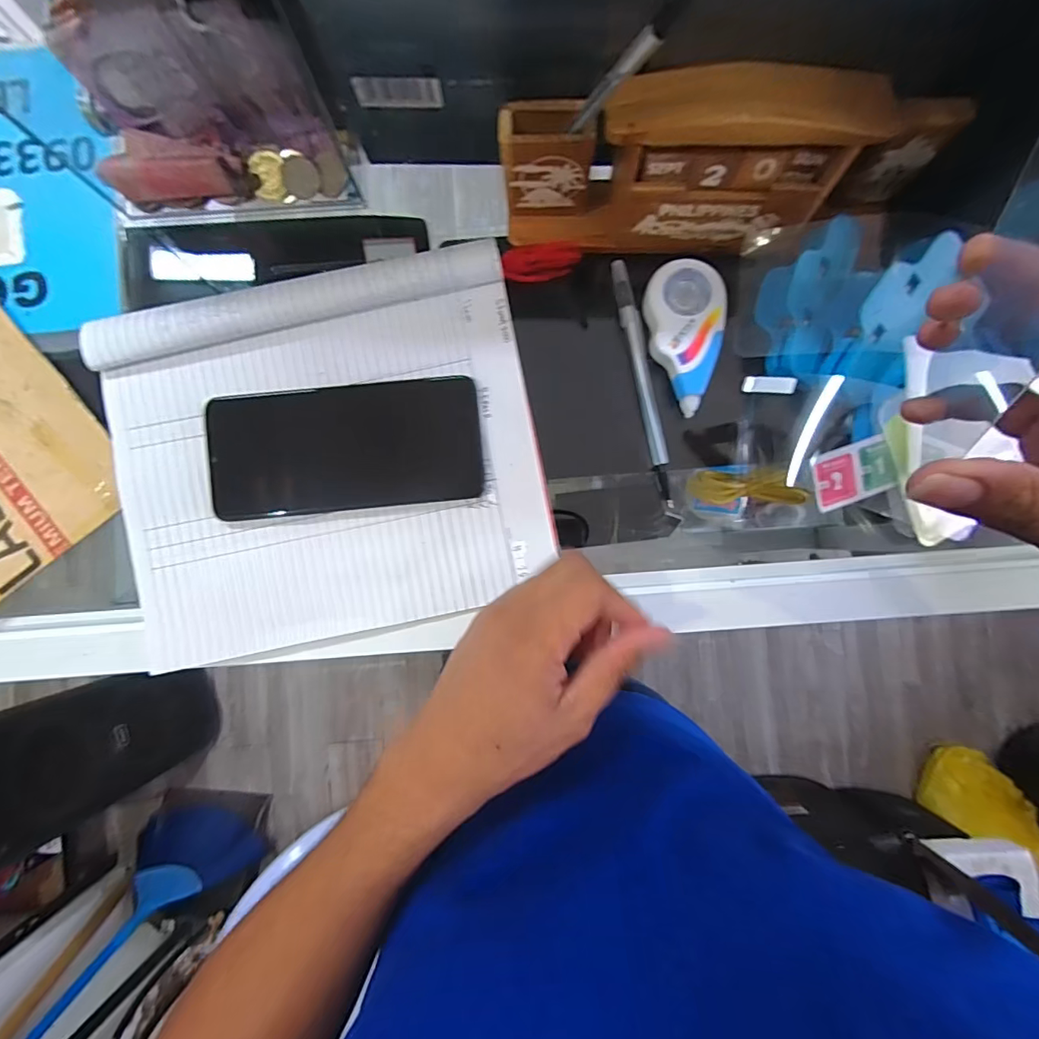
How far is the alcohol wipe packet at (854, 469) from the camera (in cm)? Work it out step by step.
Edge pixels: (812, 489), (893, 461)
Actual size across the line of sight ≈ 4.9 cm
Size in the image = sqrt((893 - 812)^2 + (489 - 461)^2) = 86 px
Focal length ≈ 490 px
Distance = focal length * actual size / size in the image = 490 * 4.9 / 86 = 27.9 cm
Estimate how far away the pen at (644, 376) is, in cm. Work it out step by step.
Edge pixels: (617, 259), (675, 522)
Actual size across the line of sight ≈ 16.7 cm
Size in the image = sqrt((675 - 617)^2 + (522 - 259)^2) = 269 px
Distance = focal length * actual size / size in the image = 490 * 16.7 / 269 = 30.4 cm
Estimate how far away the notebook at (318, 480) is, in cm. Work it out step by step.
Edge pixels: (120, 511), (535, 425)
Actual size across the line of sight ≈ 24.9 cm
Size in the image = sqrt((535 - 120)^2 + (511 - 425)^2) = 424 px
Distance = focal length * actual size / size in the image = 490 * 24.9 / 424 = 28.8 cm
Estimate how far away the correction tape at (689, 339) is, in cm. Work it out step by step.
Edge pixels: (686, 258), (686, 419)
Actual size across the line of sight ≈ 9.7 cm
Size in the image = 419 - 258 = 161 px
Distance = focal length * actual size / size in the image = 490 * 9.7 / 161 = 29.5 cm
